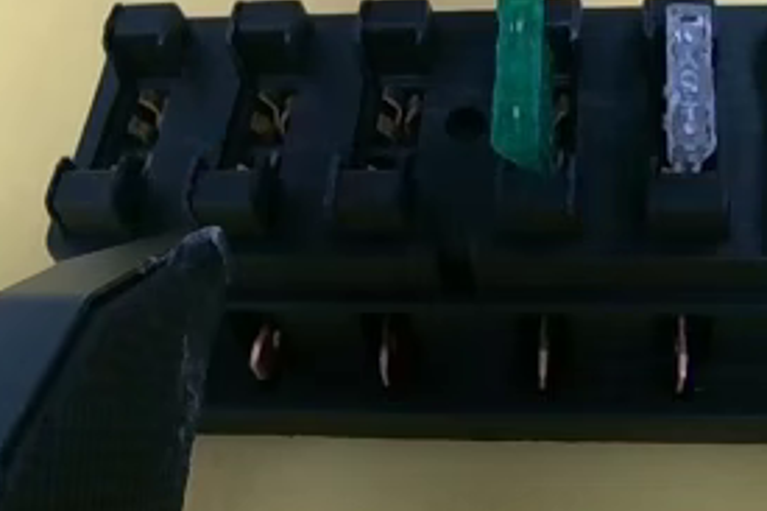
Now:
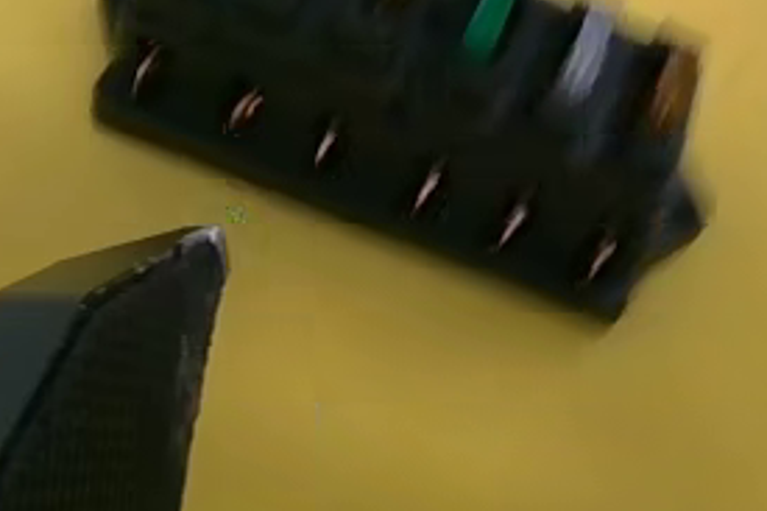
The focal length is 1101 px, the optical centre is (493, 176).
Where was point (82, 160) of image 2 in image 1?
hidden
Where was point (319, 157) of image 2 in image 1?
[385, 375]
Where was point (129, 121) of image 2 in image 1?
hidden
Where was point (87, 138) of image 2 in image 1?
hidden
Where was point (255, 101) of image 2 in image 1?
[272, 338]
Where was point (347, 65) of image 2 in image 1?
[364, 246]
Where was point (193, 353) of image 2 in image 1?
on the gripper
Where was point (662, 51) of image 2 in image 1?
out of view
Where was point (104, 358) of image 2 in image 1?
on the gripper
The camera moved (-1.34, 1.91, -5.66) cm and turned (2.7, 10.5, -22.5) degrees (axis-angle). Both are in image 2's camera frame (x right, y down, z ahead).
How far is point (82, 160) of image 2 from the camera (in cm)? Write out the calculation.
Match in image 1: hidden, so can't triangulate
Depth by eye ≈ 17.8 cm
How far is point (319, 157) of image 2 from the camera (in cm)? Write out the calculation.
Match in image 1: (385, 375)
Lens distortion: small
Without the rotation = (385, 375) rotated by (-2.7, -10.5, 22.5) degrees = (95, 337)
Shift in x = 95 - 319 = -224 px
Pixels from centre = 95 - 493 = -398 px
Depth = (focal length · move right - pixels from centre · move ahead) / shift = (1101 · (-1.34) - (-398) · (-5.66)) / (-224) = (-1475.34 - 2252.68) / (-224) = -3728.02 / (-224) = 16.6 cm
